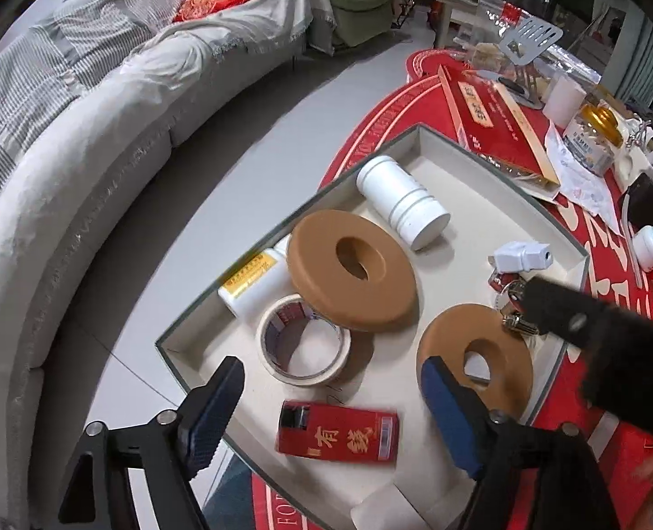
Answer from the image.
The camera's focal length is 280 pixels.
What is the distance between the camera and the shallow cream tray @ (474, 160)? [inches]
8.5 inches or so.

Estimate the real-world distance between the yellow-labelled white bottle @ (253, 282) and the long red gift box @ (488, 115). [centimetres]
The distance is about 34.6 centimetres.

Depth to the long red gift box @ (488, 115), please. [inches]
Somewhere near 10.9 inches.

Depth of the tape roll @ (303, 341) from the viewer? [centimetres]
It's 17.4 centimetres away.

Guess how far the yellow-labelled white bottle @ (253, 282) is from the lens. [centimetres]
Depth: 15.6 centimetres.

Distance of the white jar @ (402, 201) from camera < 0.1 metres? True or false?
False.

